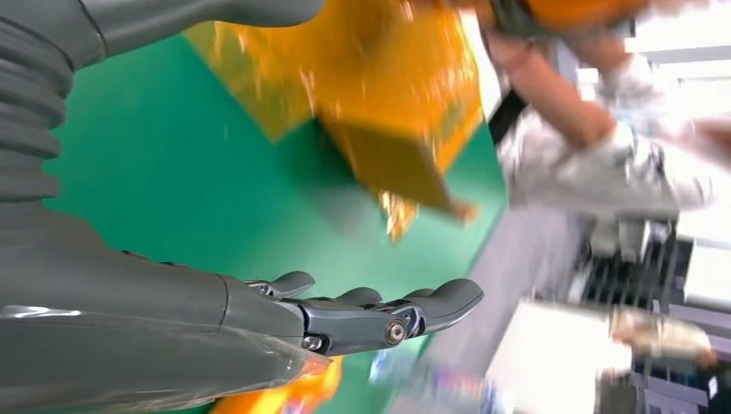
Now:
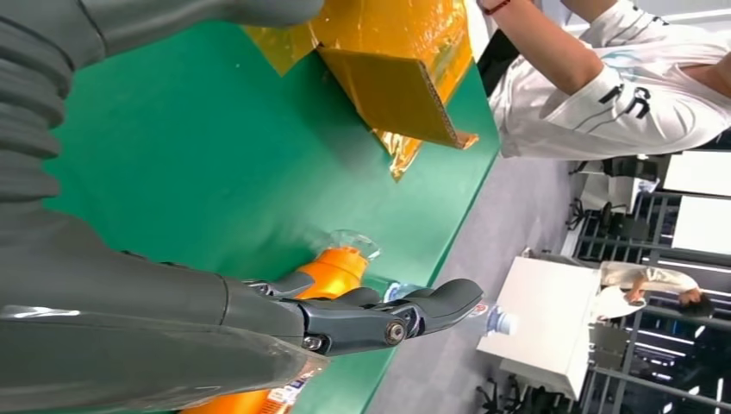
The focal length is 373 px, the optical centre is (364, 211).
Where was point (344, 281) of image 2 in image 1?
hidden
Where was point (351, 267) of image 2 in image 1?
hidden
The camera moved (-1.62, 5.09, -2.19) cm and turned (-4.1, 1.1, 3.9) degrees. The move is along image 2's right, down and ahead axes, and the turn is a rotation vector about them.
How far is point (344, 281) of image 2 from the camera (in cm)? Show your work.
In image 1: hidden, so can't triangulate
Estimated depth ≈ 42.5 cm
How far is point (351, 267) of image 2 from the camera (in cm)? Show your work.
In image 1: hidden, so can't triangulate
Estimated depth ≈ 43.4 cm
